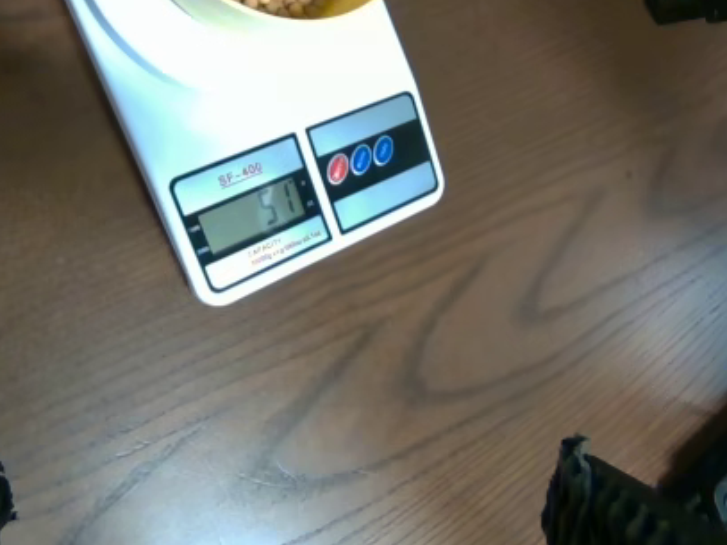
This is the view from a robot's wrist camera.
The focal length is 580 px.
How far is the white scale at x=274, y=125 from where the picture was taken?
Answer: 27 cm.
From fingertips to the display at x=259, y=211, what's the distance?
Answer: 19 cm.
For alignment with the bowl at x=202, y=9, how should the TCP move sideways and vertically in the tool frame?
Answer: Left: 3 cm, then up: 7 cm.
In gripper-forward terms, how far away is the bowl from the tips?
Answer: 17 cm.
